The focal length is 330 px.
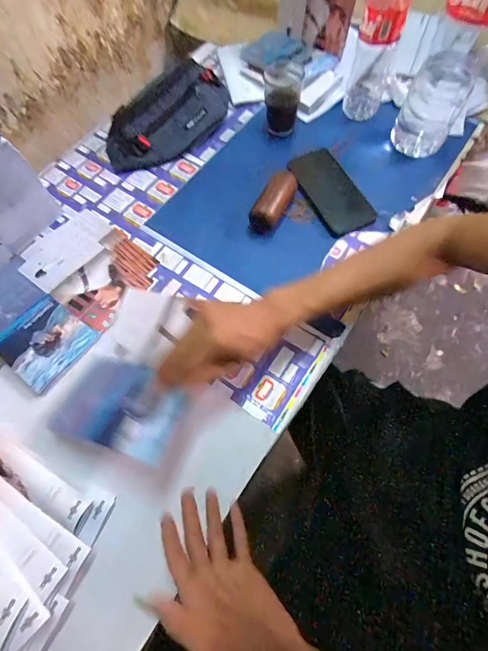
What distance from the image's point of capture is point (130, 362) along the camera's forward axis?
41.3 centimetres

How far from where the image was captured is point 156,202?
544 mm

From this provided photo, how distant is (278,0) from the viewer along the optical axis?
2.216 ft

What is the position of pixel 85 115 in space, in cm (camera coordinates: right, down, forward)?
(-32.5, -43.1, 66.8)

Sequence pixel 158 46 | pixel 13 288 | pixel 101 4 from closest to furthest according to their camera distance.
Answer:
pixel 13 288
pixel 101 4
pixel 158 46

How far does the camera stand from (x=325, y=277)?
373mm

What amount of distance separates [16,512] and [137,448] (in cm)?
15.5

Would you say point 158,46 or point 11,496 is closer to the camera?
point 11,496

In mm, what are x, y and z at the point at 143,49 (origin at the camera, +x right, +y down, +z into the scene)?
(-224, -614, 722)

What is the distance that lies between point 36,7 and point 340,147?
550 millimetres

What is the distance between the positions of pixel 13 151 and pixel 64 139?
0.865ft

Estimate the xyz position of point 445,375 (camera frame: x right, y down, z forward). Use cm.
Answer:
(73.8, 18.5, 119.3)

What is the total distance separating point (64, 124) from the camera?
25.28 inches

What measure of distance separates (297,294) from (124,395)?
22.4 centimetres

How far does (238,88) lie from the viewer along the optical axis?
65.0 cm

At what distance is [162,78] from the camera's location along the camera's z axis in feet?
1.86

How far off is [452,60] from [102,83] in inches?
24.91

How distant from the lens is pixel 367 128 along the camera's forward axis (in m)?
0.59

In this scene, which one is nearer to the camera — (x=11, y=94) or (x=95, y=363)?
(x=95, y=363)

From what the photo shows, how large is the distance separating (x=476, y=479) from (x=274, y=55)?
759 mm

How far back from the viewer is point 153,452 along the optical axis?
300 millimetres

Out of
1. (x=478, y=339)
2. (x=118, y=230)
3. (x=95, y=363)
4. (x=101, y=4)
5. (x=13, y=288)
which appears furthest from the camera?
(x=478, y=339)

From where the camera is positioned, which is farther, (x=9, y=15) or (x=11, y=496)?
(x=9, y=15)
